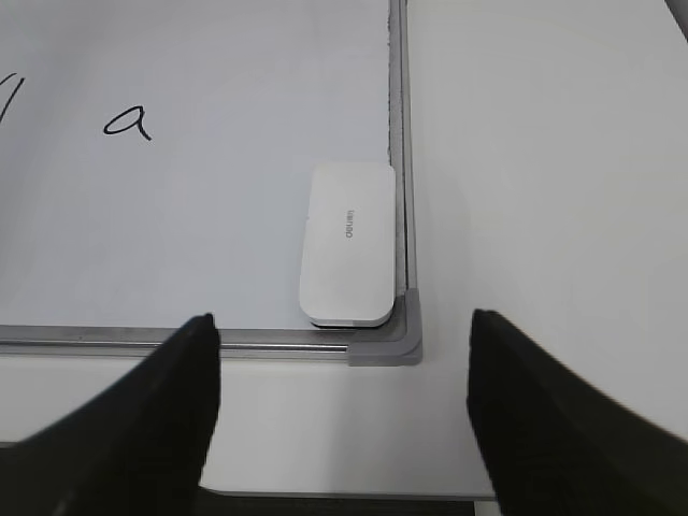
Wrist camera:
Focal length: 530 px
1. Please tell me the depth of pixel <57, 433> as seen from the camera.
Around 7 centimetres.
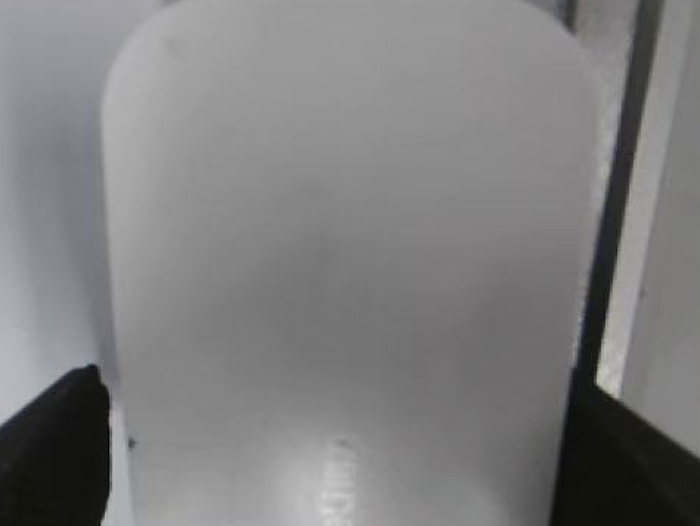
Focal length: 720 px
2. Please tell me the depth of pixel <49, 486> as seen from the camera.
Around 9 centimetres.
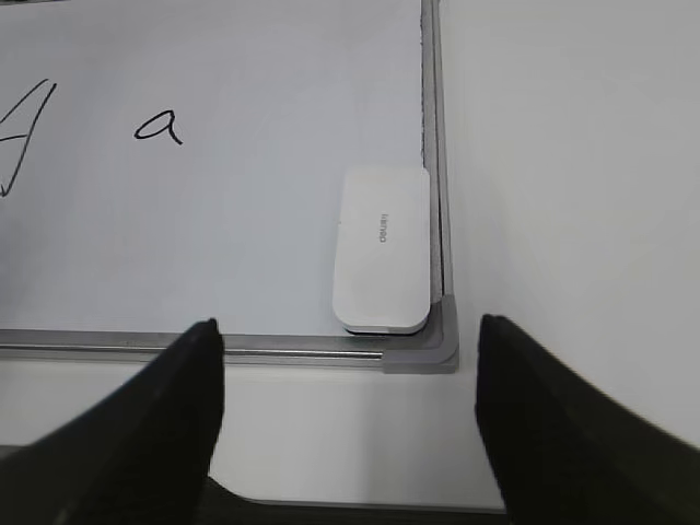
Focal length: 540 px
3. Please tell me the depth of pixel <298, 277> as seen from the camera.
Around 38 centimetres.
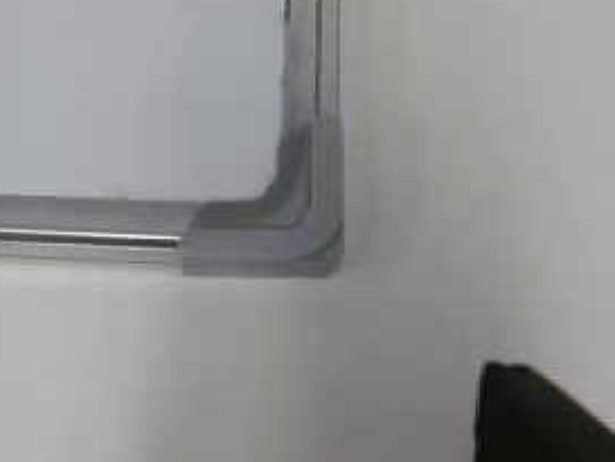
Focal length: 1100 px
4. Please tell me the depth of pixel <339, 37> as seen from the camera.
Around 35 centimetres.
